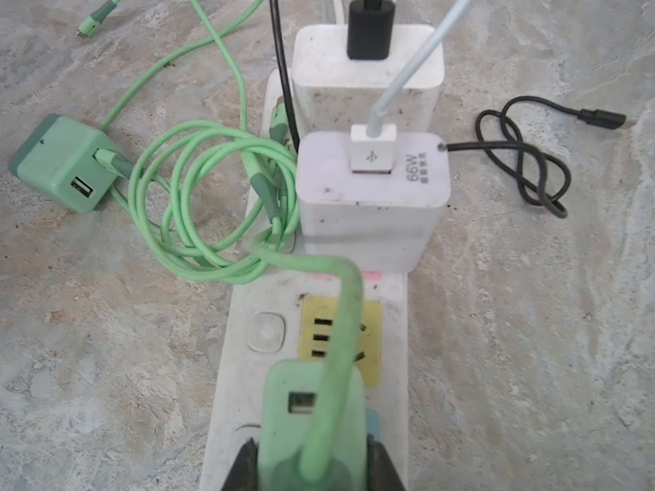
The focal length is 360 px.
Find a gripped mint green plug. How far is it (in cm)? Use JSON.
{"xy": [53, 162], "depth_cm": 19.3}
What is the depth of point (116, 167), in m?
0.199
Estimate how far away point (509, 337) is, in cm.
18.2
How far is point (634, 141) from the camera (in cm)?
22.3
